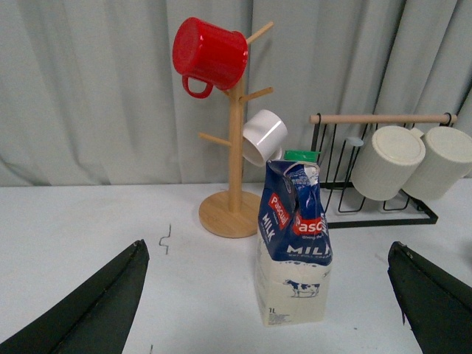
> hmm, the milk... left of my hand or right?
right
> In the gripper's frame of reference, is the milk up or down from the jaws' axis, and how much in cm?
13.4 centimetres down
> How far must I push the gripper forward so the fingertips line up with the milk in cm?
13.8 centimetres
